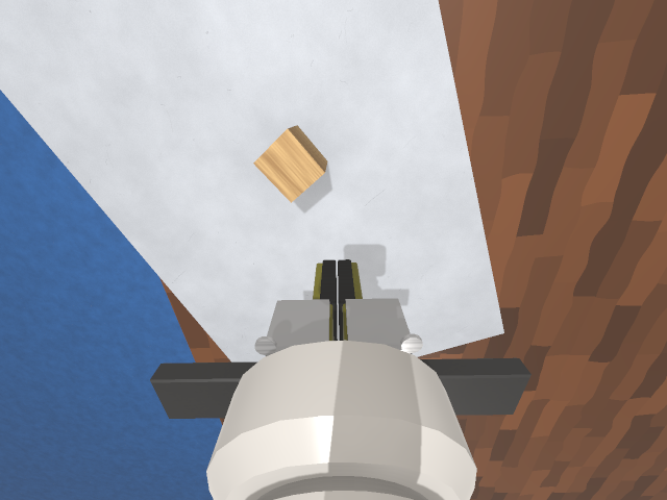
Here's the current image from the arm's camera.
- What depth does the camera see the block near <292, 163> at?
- ~0.180 metres
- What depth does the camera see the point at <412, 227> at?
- ~0.249 metres
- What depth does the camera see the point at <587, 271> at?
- ~0.268 metres
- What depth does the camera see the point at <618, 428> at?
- ~0.383 metres
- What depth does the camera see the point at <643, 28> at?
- ~0.182 metres
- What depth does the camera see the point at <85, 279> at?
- ~1.431 metres
